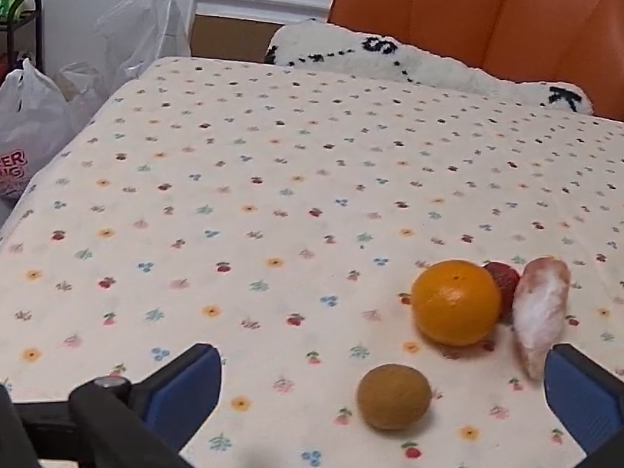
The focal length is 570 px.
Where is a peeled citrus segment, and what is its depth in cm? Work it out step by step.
Position in the image: (539, 313)
Endpoints: (511, 315), (566, 320)
Apparent span = √((566 - 511)² + (320 - 315)²) = 55 px
Actual span ≈ 2.5 cm
Distance from the camera = focal length · actual span / apparent span = 570 · 2.5 / 55 = 25.9 cm
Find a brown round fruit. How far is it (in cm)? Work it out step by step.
Position in the image: (393, 396)
Endpoints: (356, 398), (432, 398)
Apparent span = 432 - 356 = 76 px
Actual span ≈ 2.9 cm
Distance from the camera = focal length · actual span / apparent span = 570 · 2.9 / 76 = 21.8 cm
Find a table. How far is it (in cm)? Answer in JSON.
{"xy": [253, 180], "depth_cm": 34.3}
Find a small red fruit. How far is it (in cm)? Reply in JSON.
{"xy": [502, 278], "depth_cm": 27.0}
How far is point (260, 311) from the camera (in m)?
0.250
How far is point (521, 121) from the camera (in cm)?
52.9
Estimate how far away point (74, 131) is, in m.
1.338
